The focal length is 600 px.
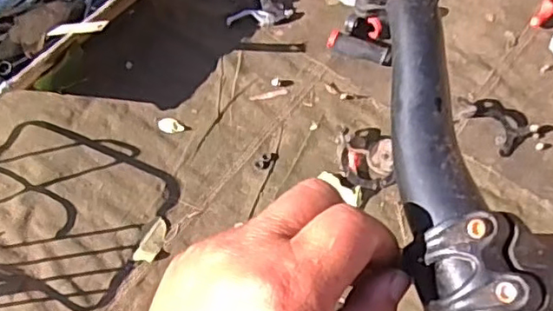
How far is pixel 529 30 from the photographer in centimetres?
111.3

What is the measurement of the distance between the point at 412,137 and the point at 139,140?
0.70m

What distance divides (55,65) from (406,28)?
0.74m

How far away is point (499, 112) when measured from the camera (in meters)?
1.02

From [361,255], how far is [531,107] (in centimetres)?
90.4

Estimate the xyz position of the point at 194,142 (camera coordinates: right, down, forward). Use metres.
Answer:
(-0.135, -0.021, 0.934)

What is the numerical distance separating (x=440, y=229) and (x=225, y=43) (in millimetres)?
820

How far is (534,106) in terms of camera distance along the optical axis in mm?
1049

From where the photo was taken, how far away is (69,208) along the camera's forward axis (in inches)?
33.22

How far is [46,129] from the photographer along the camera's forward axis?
88.8 centimetres

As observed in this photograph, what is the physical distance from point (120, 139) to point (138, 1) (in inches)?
9.75

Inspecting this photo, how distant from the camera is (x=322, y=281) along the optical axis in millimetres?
218

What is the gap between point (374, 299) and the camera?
0.24 metres

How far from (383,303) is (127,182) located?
0.69m

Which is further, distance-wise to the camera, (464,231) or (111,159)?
(111,159)

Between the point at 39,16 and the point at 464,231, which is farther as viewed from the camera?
the point at 39,16

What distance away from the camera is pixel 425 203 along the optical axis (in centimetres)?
25.7

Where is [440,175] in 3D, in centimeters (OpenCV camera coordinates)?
(6.5, 0.9, 26.0)

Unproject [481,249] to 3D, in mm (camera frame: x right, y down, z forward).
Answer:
(73, 35, 236)

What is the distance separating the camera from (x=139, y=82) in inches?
37.98
